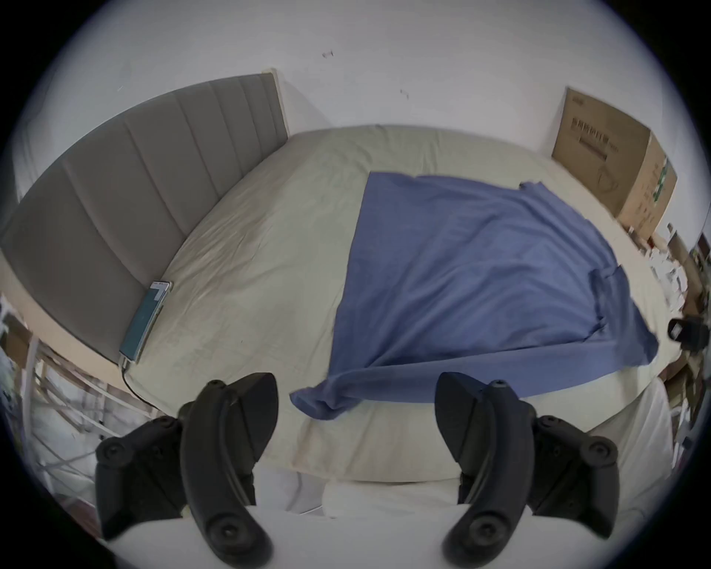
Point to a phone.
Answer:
(146, 319)

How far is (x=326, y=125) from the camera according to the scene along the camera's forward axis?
0.846 meters

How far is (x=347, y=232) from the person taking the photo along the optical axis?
329 millimetres

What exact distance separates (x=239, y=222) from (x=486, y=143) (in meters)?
0.998

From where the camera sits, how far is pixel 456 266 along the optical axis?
0.892 ft

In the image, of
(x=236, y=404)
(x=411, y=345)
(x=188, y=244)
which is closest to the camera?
(x=236, y=404)

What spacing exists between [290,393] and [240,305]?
0.143 meters

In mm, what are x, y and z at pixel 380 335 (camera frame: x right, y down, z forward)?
(26, 53, 219)

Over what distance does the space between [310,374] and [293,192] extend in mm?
391

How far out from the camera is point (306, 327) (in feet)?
0.773

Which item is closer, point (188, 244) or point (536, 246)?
point (536, 246)

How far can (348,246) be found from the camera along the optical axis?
31.0 cm

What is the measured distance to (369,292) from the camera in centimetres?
25.8

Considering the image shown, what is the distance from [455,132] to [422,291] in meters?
0.969

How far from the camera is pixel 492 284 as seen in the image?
0.248 metres

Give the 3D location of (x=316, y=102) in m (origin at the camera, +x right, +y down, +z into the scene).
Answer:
(-0.189, -0.877, 0.745)

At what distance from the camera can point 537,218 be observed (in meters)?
0.338

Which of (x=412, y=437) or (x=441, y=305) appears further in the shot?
(x=441, y=305)
